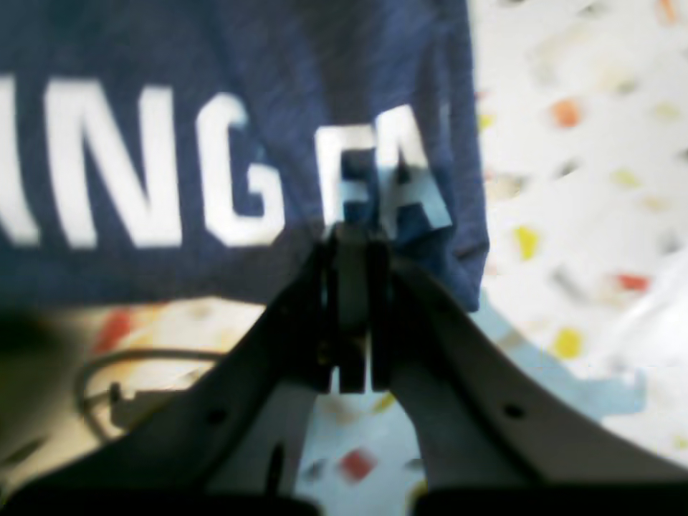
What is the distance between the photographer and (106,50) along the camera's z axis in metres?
0.130

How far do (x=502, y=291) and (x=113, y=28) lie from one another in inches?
6.15

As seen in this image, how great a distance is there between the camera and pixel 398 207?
0.117m

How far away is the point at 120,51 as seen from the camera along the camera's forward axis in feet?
0.424

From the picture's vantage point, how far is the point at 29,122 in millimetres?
121

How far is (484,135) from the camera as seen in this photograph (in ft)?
0.445

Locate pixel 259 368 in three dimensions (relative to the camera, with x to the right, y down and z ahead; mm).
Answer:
(-14, 19, 68)

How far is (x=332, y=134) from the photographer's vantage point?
0.119 m

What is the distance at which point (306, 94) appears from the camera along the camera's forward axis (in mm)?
120

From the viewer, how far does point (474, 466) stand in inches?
2.33

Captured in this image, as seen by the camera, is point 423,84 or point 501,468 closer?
point 501,468

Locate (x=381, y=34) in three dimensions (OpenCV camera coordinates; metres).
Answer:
(0.012, -0.070, 0.122)

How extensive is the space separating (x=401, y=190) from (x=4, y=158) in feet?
0.387

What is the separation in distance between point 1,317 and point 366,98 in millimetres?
130

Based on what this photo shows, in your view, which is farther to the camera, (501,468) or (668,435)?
(668,435)

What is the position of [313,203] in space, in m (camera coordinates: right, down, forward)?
(-0.009, -0.016, 0.118)

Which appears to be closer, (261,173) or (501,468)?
(501,468)

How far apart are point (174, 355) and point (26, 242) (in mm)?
53

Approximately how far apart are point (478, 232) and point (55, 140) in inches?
5.21

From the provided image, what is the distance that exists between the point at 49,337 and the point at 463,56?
0.541 ft

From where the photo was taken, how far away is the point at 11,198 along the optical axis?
0.119 m
